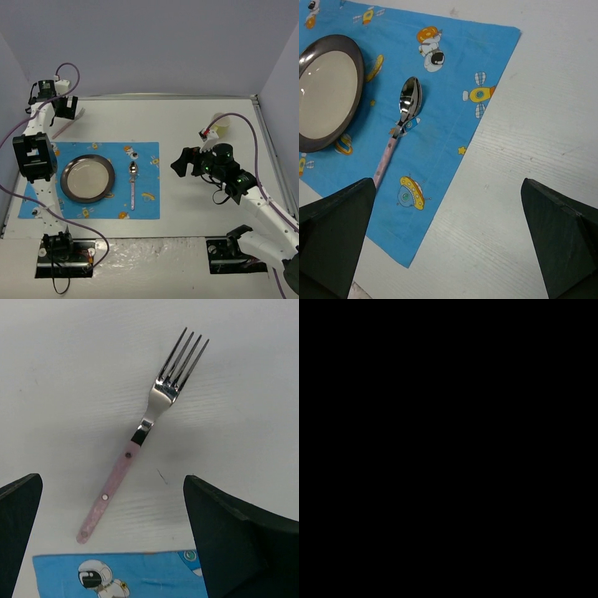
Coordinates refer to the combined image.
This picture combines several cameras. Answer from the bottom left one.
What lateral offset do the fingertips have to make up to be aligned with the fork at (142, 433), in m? 0.025 meters right.
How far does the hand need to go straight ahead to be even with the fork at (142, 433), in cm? Approx. 7.3 centimeters.
